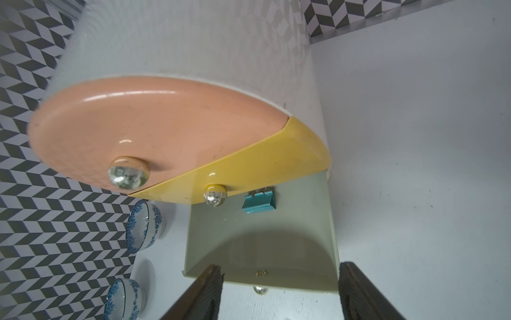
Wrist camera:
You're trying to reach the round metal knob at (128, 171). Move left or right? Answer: Hmm, left.
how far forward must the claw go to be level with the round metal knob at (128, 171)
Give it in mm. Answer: Something like 27mm.
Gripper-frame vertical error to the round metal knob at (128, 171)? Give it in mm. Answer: Move 39mm up.
